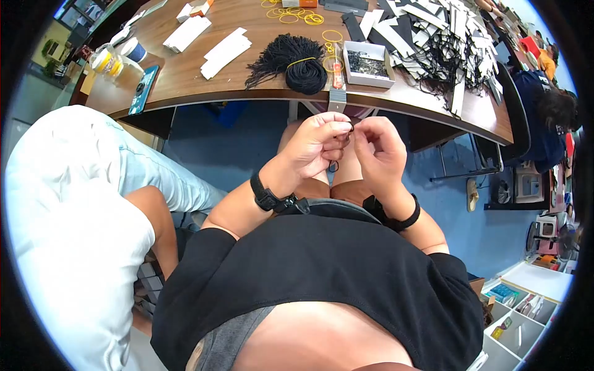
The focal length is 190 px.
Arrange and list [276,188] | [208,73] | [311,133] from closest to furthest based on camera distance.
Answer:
1. [311,133]
2. [276,188]
3. [208,73]

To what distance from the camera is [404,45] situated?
0.995 feet

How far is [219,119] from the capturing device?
107.1cm

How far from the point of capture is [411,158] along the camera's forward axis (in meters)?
1.10

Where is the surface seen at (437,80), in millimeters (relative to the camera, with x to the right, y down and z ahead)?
(344, -243, 325)

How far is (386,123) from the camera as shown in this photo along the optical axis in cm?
20.9

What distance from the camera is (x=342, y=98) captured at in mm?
330

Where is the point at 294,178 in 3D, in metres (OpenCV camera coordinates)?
(-0.003, -0.002, 0.283)

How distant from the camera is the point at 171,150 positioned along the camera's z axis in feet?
3.84

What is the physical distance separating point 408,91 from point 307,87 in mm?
233

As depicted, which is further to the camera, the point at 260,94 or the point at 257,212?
the point at 260,94

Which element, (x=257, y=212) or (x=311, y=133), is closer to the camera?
(x=311, y=133)

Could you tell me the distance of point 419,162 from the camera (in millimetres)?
1090

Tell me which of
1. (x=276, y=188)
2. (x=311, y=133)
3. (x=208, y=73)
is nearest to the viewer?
(x=311, y=133)

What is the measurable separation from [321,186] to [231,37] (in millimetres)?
476

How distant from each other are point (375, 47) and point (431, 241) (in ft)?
1.36

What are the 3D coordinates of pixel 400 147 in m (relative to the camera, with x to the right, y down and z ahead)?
(0.135, -0.042, 0.221)

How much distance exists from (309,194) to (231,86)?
1.081 ft

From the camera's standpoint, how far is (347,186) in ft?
1.56

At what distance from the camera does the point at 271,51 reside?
33.6 cm

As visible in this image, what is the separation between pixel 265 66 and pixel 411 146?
1082 millimetres

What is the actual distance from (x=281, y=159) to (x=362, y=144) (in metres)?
0.12
